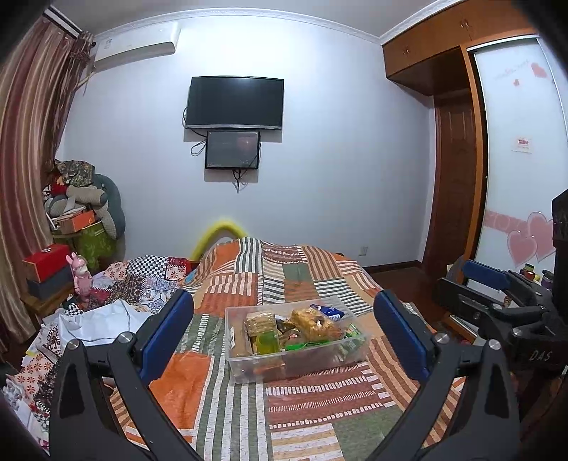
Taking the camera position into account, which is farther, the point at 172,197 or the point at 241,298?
the point at 172,197

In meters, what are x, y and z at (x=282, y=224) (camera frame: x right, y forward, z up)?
(-0.017, 1.765, 0.036)

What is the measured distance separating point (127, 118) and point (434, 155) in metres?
2.97

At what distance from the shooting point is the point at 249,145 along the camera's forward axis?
4.848 ft

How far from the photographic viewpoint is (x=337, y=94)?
1.58 m

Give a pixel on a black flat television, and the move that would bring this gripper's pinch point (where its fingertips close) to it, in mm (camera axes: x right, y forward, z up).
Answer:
[234, 102], offset (-366, 1245, 964)

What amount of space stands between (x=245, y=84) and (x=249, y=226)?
1.12 m

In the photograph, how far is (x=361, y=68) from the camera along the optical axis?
1.54 m

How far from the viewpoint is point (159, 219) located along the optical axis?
1.53 metres

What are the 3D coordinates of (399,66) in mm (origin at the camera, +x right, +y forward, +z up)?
(1061, 1381, 1498)

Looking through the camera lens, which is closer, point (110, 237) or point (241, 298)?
point (241, 298)

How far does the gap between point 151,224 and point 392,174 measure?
218.3cm

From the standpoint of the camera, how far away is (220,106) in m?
1.36

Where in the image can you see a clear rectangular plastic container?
(296, 358)

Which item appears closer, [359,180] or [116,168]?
[116,168]

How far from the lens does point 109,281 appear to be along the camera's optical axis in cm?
82.4

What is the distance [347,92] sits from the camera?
1584 mm

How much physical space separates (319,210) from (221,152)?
90.7 centimetres

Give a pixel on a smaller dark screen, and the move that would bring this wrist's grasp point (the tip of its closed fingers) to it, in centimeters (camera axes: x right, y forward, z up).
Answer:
(233,150), offset (-37.1, 133.2, 60.1)

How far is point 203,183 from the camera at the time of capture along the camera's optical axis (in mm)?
1545

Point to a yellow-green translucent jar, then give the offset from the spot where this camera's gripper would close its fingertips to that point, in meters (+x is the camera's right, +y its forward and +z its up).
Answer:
[266,342], offset (-0.029, 0.191, -0.150)
